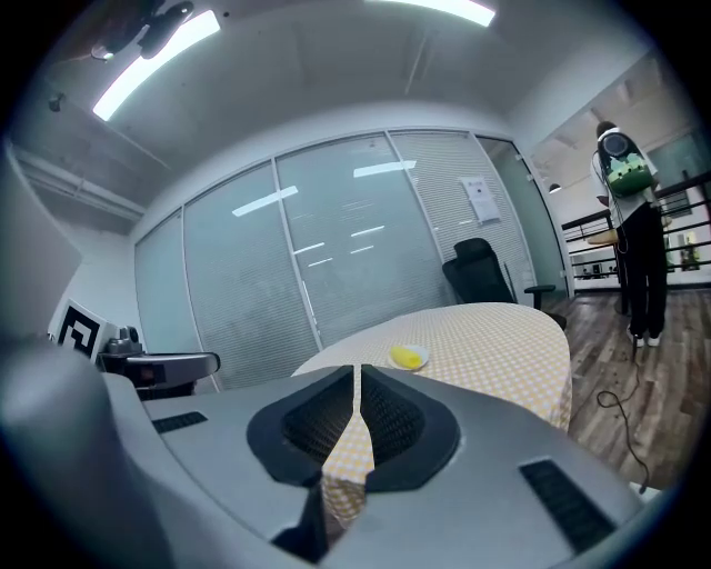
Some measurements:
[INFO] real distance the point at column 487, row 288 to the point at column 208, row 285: 2196 mm
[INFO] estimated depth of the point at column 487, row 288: 1031 mm
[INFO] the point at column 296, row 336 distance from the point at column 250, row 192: 1263 mm
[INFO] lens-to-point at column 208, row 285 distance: 1160 mm
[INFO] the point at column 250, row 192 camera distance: 1213 mm
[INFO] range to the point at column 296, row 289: 1185 mm
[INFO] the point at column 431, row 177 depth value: 1266 mm
